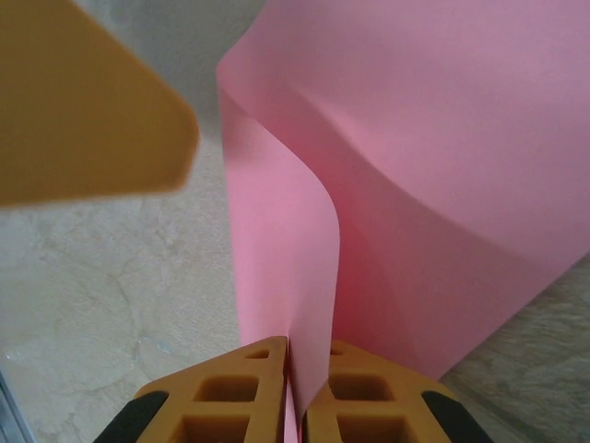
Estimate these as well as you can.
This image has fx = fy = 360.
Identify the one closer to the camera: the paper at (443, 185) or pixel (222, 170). paper at (443, 185)
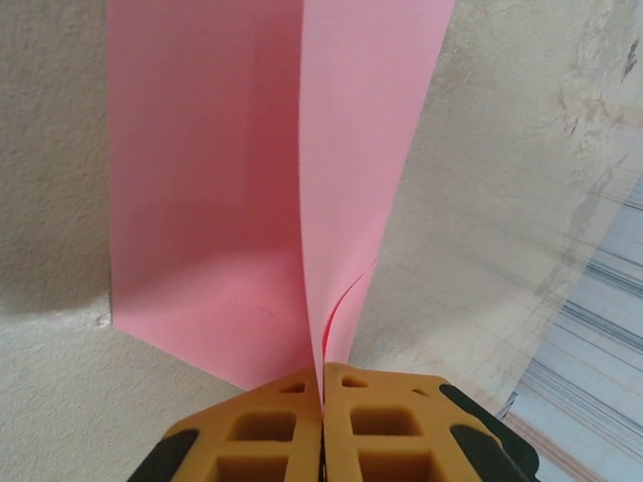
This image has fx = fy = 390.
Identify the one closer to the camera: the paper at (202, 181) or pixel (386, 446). pixel (386, 446)
